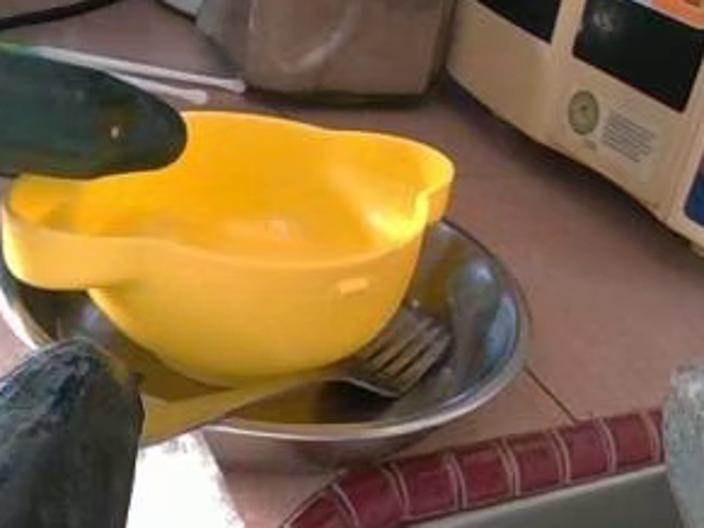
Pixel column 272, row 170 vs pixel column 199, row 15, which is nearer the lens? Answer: Pixel column 272, row 170, I think.
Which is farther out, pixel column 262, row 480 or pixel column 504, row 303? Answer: It would be pixel column 504, row 303.
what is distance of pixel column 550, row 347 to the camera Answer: It's roughly 35 centimetres from the lens.
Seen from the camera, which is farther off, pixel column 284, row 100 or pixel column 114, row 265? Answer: My answer is pixel column 284, row 100.
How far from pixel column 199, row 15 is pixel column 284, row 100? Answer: About 8 centimetres apart.
